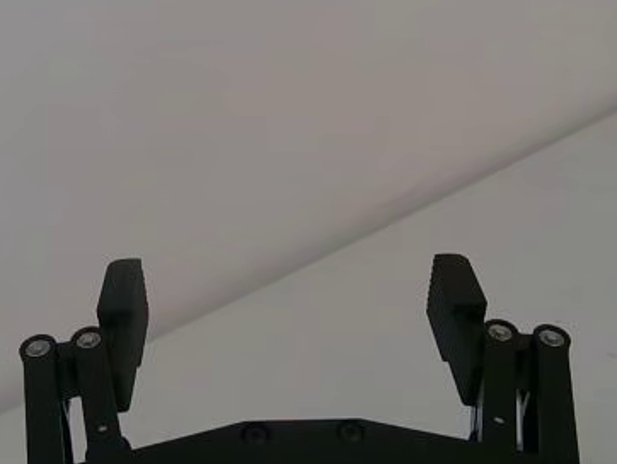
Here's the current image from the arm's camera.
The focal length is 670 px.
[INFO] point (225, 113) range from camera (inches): 13.8
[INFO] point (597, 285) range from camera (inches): 12.9
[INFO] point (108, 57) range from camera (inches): 11.9
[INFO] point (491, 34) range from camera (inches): 17.0
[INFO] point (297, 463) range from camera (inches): 4.0
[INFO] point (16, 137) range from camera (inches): 11.8
